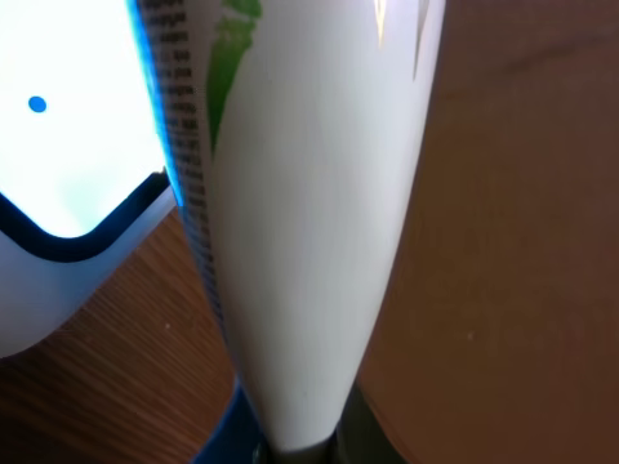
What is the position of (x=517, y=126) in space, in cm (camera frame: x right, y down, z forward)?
(10.6, -5.3, 21.4)

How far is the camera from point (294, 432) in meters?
0.064

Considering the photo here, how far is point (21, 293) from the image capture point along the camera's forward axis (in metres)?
0.104

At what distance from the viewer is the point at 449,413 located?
0.412 metres

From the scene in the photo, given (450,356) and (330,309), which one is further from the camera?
(450,356)

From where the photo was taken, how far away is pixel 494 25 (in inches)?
7.28

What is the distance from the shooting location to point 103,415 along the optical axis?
174mm

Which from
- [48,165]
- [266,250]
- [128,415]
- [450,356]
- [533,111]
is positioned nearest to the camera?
[266,250]

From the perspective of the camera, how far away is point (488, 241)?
0.267m

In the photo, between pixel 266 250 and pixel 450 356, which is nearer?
pixel 266 250

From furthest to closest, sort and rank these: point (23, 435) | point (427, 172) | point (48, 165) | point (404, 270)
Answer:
1. point (404, 270)
2. point (427, 172)
3. point (23, 435)
4. point (48, 165)

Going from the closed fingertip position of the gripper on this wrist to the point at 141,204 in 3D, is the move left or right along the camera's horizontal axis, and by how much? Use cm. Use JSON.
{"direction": "left", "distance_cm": 4.8}

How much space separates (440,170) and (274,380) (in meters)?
0.205

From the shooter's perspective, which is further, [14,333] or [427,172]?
[427,172]

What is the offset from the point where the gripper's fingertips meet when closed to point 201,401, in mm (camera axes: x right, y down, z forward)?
(-54, 56, 126)

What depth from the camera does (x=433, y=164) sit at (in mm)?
239

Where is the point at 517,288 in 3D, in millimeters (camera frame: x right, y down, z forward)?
(142, 38, 288)

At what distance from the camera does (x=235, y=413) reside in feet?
0.225

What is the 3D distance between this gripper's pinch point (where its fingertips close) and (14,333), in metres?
0.076

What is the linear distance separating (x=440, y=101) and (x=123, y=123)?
0.156m

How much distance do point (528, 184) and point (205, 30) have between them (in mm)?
229

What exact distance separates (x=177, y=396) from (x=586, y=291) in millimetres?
259

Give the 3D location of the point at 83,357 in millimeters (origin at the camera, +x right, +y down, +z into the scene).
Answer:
(-94, 52, 170)

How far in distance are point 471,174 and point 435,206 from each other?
31 mm

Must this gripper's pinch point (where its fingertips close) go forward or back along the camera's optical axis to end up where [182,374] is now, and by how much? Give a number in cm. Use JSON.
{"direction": "forward", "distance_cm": 11.8}

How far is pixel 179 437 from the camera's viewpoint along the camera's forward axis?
0.204 meters

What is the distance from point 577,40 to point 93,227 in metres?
0.205
